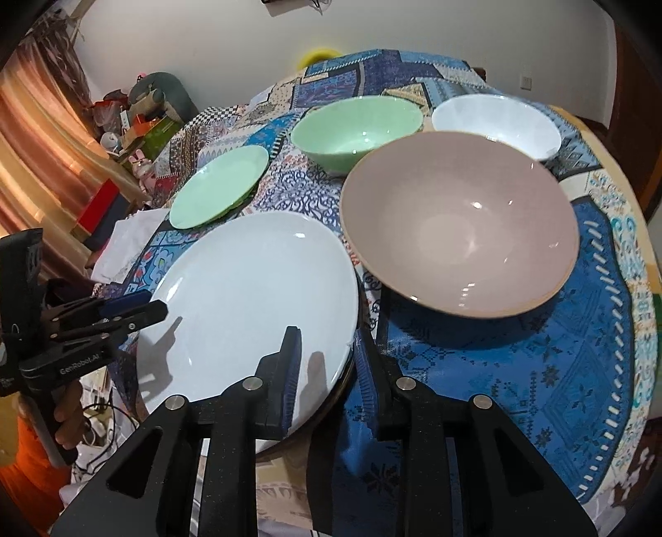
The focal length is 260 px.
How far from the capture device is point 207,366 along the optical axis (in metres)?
0.157

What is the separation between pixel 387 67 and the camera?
468mm

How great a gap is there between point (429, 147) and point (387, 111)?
125 millimetres

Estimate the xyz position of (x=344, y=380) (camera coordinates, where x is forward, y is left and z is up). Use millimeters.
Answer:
(132, -11, -59)

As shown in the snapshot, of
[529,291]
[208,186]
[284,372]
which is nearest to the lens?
[284,372]

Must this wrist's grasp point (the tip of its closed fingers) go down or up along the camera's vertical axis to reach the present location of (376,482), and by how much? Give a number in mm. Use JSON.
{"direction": "down", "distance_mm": 71}

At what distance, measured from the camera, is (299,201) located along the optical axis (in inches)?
9.30

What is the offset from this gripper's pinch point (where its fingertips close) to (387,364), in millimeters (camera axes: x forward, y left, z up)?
(-45, -21, 5)

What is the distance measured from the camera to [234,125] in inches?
27.51

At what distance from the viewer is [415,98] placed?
376mm

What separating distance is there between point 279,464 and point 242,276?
0.137 m

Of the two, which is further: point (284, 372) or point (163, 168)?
point (163, 168)

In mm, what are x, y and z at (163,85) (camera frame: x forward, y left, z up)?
(1052, 1033, 1219)

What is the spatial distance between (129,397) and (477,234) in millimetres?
361

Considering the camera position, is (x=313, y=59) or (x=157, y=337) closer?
(x=157, y=337)

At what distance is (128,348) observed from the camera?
0.721ft

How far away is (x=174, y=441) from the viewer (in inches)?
1.80

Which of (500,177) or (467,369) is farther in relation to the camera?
(500,177)

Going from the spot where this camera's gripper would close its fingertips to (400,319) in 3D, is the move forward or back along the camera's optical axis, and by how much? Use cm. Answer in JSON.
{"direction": "forward", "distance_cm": 2.4}

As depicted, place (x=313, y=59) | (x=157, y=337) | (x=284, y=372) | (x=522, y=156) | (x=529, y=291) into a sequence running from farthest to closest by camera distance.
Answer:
(x=313, y=59) > (x=157, y=337) > (x=522, y=156) > (x=529, y=291) > (x=284, y=372)

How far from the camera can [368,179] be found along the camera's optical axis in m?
0.173

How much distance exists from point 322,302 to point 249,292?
2.56 inches

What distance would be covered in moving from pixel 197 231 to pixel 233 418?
12.15 inches

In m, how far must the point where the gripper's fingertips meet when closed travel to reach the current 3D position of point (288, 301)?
0.045

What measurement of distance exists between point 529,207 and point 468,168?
0.058m

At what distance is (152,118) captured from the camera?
3.843ft

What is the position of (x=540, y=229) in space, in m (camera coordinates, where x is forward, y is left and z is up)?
(0.118, -0.138, 0.029)
